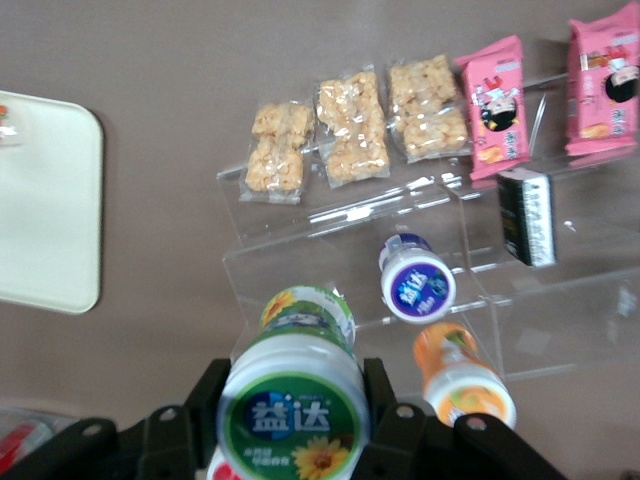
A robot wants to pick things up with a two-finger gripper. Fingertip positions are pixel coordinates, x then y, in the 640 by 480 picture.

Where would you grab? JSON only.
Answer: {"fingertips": [[371, 295], [458, 259]]}

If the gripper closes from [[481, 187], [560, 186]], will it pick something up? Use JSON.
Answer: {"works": true}

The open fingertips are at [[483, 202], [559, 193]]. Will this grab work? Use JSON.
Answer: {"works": true}

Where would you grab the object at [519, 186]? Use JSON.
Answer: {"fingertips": [[483, 210], [561, 217]]}

